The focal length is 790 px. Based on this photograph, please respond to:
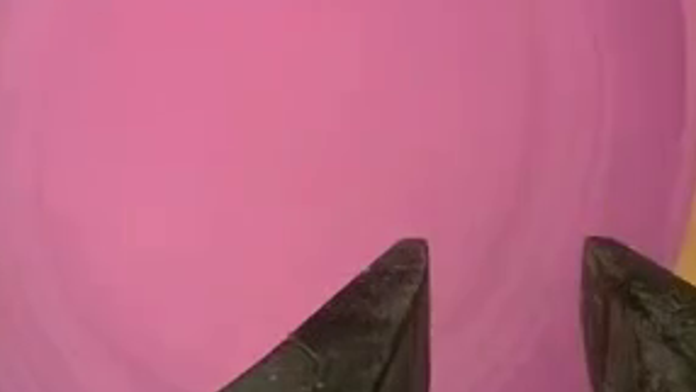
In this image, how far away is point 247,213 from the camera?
0.183 m

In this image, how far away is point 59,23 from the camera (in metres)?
0.208

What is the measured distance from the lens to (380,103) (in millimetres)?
168

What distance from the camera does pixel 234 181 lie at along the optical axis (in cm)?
18.5

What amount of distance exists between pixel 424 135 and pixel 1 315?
113 millimetres

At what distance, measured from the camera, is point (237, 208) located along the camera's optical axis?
0.184 m

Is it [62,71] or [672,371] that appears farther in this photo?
[62,71]

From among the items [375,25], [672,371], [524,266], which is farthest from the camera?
[375,25]

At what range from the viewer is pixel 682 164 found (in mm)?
117

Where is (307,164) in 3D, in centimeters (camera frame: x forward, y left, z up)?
(17.6, 0.8, 0.7)

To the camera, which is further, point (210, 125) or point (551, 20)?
point (210, 125)

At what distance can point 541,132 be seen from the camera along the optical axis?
14.7 cm

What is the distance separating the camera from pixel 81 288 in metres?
0.200

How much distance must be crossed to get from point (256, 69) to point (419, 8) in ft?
0.138

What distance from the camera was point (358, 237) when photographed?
0.552ft

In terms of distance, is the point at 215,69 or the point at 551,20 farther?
the point at 215,69

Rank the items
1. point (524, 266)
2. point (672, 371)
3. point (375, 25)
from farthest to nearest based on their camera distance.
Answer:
point (375, 25)
point (524, 266)
point (672, 371)

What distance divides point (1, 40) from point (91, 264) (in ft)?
0.209

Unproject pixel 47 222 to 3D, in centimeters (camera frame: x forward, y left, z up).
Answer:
(20.7, 7.4, -0.6)

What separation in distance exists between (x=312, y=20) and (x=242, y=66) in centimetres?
2.1

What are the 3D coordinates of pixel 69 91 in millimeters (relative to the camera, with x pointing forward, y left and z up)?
(208, 70, 27)

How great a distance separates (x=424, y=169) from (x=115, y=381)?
0.088 m

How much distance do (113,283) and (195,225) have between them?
2.6 centimetres
